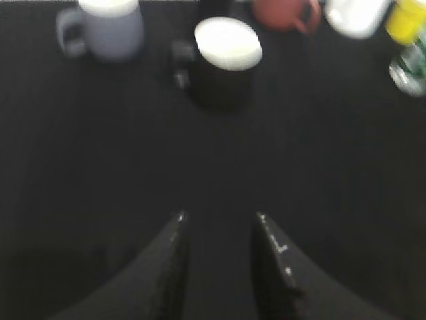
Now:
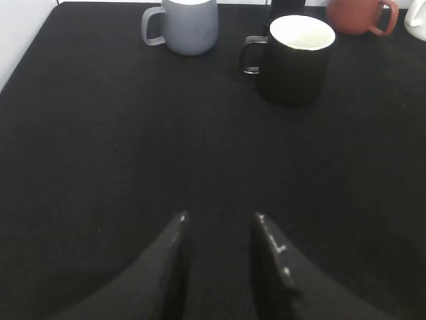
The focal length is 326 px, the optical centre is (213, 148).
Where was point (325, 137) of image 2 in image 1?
[257, 141]
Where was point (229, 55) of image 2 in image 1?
[158, 59]
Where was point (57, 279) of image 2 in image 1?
out of view
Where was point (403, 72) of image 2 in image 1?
[323, 66]
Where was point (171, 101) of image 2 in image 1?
[100, 116]
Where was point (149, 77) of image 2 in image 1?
[73, 90]
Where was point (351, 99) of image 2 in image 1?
[278, 99]
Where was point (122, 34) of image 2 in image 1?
[38, 41]
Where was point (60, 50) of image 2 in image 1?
out of view
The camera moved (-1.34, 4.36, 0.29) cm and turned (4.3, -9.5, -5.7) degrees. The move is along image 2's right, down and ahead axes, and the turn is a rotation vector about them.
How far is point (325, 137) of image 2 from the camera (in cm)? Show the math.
Match in image 1: (257, 141)
Lens distortion: small
With the camera's turn undone = (257, 141) rotated by (-4.3, 9.5, 5.7) degrees = (313, 173)
Disparity in y = 173 - 137 = 36 px
Pixels from centre = 173 - 148 = 25 px
Depth = (focal length * move down - pixels from centre * move ahead) / disparity = (326 * 4.36 - 25 * 0.29) / 36 = (1421.36 - 7.25) / 36 = 1414.11 / 36 = 39.3 cm
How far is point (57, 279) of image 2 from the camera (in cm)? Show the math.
Match in image 1: out of view, so can't triangulate
Depth by eye ≈ 27.2 cm
